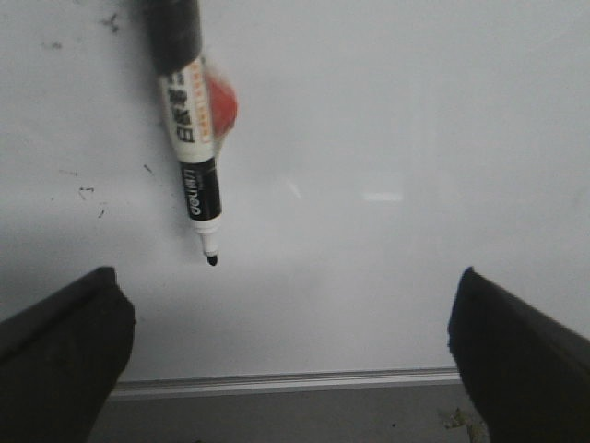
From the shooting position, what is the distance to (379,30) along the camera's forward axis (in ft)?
0.612

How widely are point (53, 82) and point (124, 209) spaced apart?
0.210 feet

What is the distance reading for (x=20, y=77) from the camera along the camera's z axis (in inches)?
7.06

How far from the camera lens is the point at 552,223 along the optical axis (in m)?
0.255

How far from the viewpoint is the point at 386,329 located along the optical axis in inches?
11.59

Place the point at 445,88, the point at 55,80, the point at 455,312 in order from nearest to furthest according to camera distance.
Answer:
the point at 455,312, the point at 55,80, the point at 445,88

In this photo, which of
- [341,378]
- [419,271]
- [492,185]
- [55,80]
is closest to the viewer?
[55,80]

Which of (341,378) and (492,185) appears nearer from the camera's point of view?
(492,185)

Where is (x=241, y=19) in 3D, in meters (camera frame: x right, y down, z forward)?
(-0.021, -0.071, 0.178)

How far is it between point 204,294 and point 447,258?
0.463 feet

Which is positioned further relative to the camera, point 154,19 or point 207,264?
point 207,264

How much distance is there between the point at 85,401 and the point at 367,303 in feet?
0.713

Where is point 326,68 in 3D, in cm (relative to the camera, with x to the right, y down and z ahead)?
(1.3, -5.6, 19.2)

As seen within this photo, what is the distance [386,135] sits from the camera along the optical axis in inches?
8.35

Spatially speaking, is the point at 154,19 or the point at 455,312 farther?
the point at 154,19

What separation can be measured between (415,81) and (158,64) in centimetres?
10.9

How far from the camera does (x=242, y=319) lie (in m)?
0.273

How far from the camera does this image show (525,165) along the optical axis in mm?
231

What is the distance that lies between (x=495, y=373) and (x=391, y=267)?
180 millimetres

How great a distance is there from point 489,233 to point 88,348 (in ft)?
0.746

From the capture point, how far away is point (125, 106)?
19.1cm

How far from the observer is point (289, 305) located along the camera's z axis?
0.885ft

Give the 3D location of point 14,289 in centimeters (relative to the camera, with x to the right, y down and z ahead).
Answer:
(-14.5, 4.6, 23.6)
